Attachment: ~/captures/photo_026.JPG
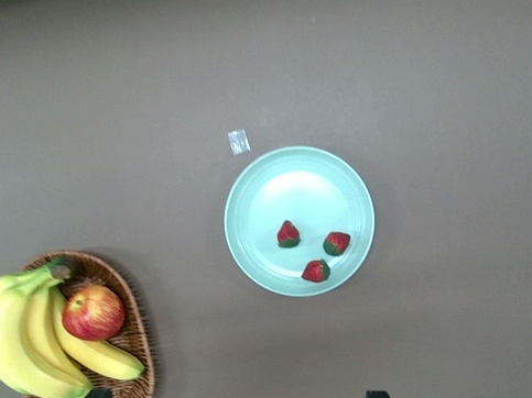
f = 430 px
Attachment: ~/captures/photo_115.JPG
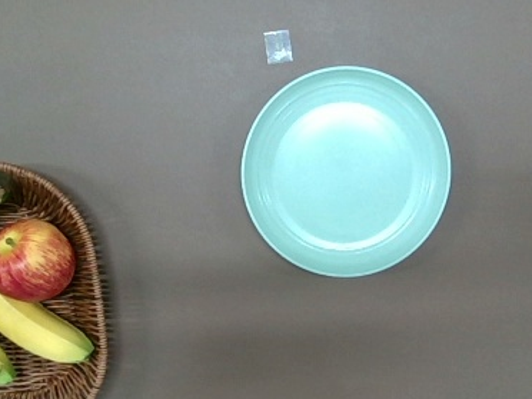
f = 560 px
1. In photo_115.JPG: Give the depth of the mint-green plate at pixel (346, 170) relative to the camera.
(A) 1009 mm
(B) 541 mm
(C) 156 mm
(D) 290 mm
B
